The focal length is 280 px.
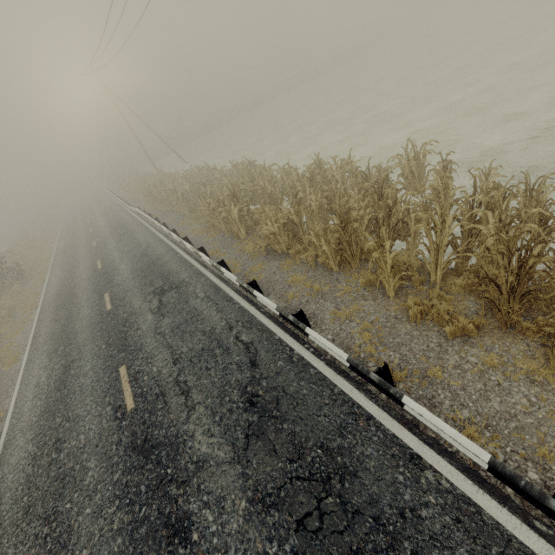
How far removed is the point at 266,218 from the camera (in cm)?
940

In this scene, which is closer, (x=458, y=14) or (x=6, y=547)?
(x=6, y=547)

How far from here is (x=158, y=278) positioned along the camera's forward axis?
37.5 feet

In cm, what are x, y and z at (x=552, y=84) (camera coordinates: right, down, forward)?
(1236, -866, 1245)

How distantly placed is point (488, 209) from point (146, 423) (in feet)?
27.8

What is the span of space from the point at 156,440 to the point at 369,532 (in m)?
4.11

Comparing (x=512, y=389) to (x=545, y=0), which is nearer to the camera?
(x=512, y=389)

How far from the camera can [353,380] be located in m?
5.05

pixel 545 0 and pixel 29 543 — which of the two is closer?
pixel 29 543

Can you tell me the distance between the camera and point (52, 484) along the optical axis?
574 centimetres

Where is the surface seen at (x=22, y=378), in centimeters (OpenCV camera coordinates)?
(-902, 357, 980)

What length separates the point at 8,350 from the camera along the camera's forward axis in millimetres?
12414

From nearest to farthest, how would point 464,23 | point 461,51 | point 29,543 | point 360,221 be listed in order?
point 29,543
point 360,221
point 461,51
point 464,23

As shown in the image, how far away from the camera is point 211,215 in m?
13.6

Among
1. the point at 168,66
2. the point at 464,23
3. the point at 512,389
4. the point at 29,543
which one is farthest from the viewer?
the point at 168,66

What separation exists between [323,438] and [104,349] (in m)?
7.68

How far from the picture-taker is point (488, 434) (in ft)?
12.5

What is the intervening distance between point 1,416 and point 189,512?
8.57m

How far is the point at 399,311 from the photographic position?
19.3ft

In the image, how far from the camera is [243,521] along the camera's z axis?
392 centimetres
